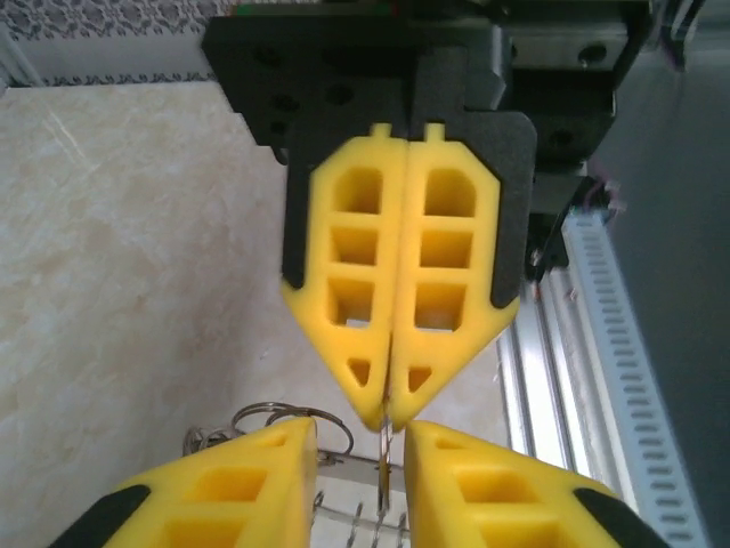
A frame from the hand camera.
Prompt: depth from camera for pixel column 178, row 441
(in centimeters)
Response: The camera sees pixel column 178, row 441 at a depth of 38.3 cm.

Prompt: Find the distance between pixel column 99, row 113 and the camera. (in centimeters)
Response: The distance between the lens and pixel column 99, row 113 is 65.2 cm.

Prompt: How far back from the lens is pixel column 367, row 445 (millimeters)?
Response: The camera sees pixel column 367, row 445 at a depth of 371 mm.

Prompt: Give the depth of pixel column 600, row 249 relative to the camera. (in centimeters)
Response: Seen from the camera, pixel column 600, row 249 lies at a depth of 46.3 cm.

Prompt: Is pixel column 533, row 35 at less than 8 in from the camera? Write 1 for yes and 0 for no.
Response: 1

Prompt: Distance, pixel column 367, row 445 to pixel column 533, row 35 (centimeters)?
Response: The direct distance between pixel column 367, row 445 and pixel column 533, row 35 works out to 33.3 cm.

